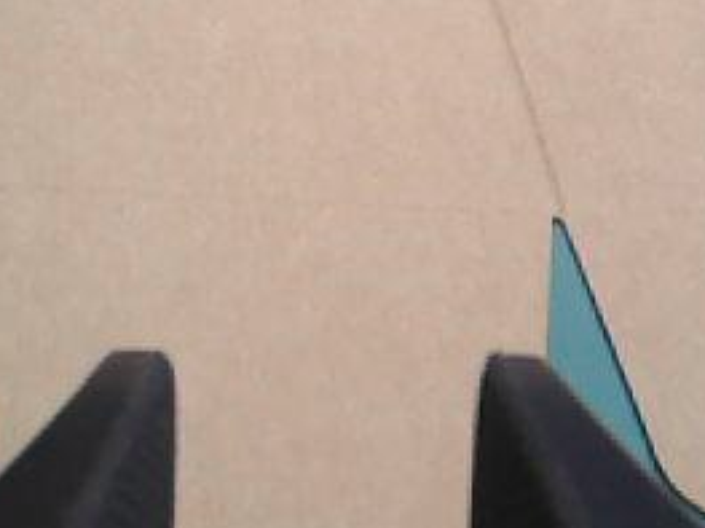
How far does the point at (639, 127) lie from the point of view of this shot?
The point at (639, 127) sits 40.2 cm from the camera.
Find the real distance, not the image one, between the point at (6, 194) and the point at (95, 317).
Between the point at (6, 194) and the point at (95, 317), the distance is 4.2 cm.
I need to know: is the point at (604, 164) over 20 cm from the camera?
yes
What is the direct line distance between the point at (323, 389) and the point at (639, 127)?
In the real scene, the point at (323, 389) and the point at (639, 127) are separated by 14.1 cm, point to point.
